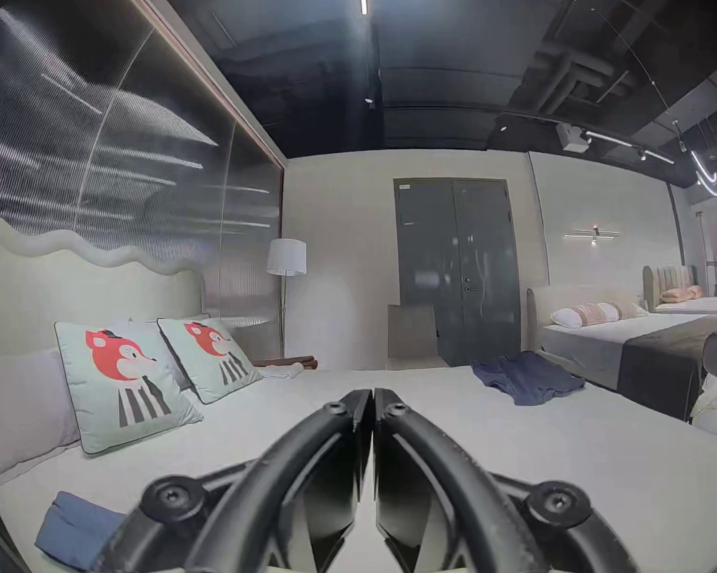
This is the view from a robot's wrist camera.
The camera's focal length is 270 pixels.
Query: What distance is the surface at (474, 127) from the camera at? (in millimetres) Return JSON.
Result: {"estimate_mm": 2525}
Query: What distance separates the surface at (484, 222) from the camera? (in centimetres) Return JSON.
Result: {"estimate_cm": 291}
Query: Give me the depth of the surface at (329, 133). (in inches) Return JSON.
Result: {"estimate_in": 126}
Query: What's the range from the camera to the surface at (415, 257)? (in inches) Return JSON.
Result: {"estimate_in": 117}
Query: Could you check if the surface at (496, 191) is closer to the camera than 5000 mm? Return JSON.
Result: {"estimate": true}
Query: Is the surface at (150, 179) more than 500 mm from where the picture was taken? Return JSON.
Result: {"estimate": true}
